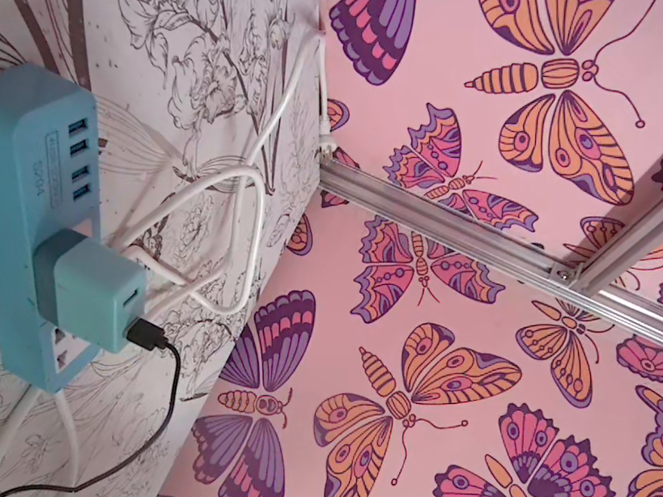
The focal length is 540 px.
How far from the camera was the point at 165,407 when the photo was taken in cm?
56.3

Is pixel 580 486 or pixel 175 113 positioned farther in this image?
pixel 580 486

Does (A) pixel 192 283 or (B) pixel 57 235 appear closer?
(B) pixel 57 235

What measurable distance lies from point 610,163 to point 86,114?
555 mm

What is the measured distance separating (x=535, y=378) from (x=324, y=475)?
320 mm

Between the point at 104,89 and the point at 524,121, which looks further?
the point at 524,121

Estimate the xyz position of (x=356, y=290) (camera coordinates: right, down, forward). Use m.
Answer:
(0.033, 0.062, 0.805)

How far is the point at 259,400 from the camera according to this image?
2.428 feet

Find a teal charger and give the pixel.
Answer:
(93, 286)

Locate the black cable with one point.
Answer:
(52, 487)

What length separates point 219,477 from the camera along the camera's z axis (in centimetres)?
70.0

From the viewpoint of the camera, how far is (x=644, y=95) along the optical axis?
0.542 meters

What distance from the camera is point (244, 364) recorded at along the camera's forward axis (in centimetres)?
75.9

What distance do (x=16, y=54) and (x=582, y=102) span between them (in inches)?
20.15

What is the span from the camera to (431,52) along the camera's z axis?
60.2 centimetres

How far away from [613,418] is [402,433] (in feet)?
0.942

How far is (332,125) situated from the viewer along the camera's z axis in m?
0.775

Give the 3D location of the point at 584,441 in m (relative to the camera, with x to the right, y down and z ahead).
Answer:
(0.338, 0.246, 0.730)

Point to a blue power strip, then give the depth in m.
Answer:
[25, 186], 0.224 m

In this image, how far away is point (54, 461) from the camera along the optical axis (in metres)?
0.384
